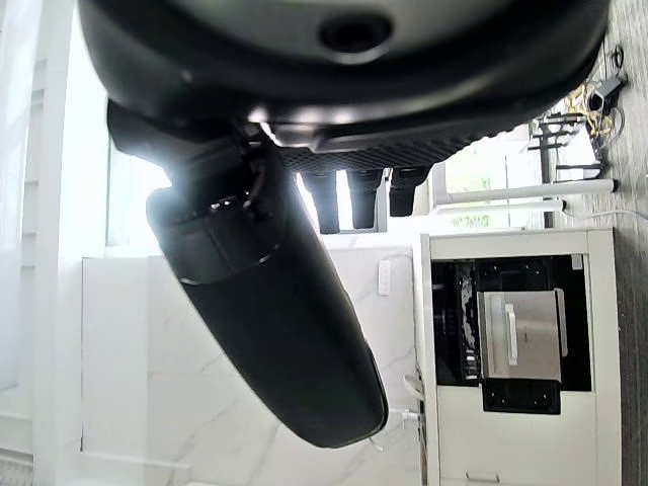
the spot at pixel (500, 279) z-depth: 1078 millimetres.
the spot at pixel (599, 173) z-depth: 1283 millimetres.
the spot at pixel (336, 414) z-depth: 91 millimetres.
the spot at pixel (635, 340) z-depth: 1113 millimetres.
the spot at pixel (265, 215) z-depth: 61 millimetres.
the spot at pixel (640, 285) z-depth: 1085 millimetres.
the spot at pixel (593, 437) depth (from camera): 1188 millimetres.
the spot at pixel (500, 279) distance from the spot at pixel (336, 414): 1167 millimetres.
